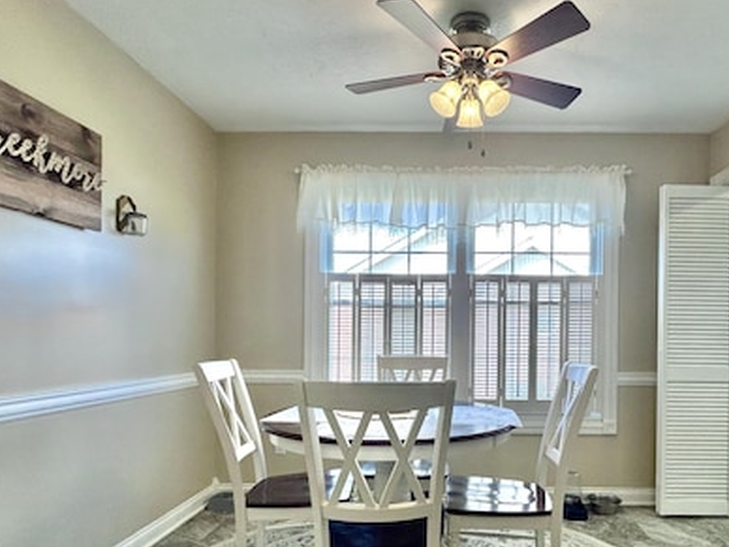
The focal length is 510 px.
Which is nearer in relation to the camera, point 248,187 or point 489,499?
point 489,499

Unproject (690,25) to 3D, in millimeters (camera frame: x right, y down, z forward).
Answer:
(1485, -1117, 2238)

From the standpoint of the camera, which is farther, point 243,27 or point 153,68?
point 153,68

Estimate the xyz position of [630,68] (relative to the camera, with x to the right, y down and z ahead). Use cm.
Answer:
(142, -108, 264)

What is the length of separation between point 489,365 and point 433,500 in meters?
1.98

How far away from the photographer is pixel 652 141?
11.2 feet

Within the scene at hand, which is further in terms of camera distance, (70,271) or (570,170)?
(570,170)

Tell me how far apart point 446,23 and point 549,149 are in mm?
1454

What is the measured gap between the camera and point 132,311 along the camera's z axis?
295 centimetres

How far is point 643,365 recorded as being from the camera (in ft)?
10.5

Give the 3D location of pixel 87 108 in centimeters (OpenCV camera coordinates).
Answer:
(-122, -73, 272)

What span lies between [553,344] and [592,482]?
998mm

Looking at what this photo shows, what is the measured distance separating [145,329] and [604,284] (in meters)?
2.85

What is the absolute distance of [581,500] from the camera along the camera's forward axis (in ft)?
10.0

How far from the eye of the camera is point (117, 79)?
116 inches

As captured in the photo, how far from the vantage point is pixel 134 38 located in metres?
2.86

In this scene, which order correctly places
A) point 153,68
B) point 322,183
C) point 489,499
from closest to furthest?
point 489,499 < point 153,68 < point 322,183

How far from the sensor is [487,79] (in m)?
2.21

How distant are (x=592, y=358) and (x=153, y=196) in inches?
114

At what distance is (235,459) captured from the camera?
206 centimetres

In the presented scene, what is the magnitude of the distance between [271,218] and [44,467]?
2.07 m

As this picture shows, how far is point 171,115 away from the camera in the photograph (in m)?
3.43

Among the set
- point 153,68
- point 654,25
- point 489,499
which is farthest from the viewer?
point 153,68
